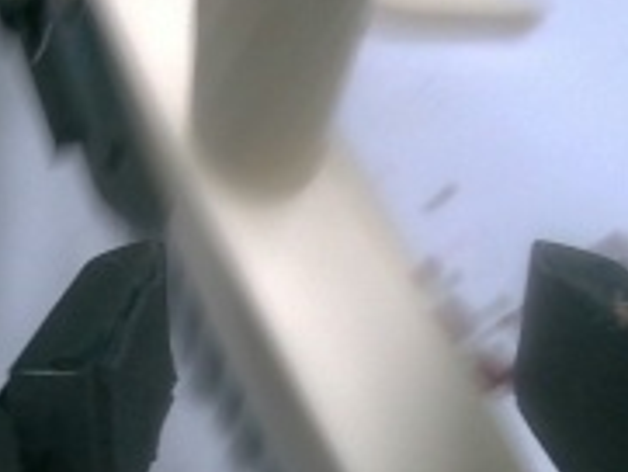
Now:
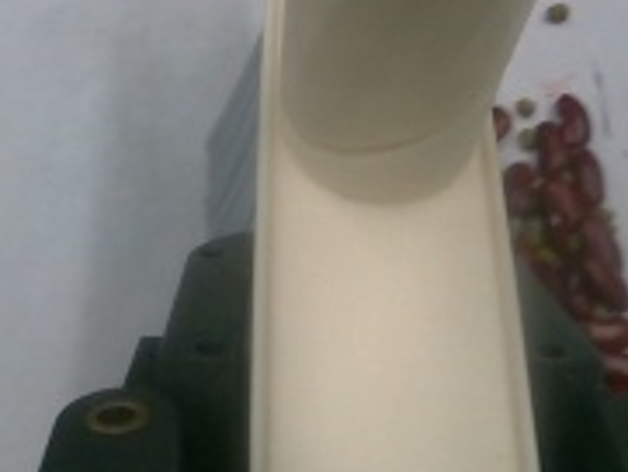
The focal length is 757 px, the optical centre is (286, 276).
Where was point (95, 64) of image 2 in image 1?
hidden
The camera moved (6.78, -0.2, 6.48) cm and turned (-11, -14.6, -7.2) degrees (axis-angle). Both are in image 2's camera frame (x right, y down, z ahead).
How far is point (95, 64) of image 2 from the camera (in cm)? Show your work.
Same point in image 1: hidden, so can't triangulate
Depth by eye ≈ 20.0 cm
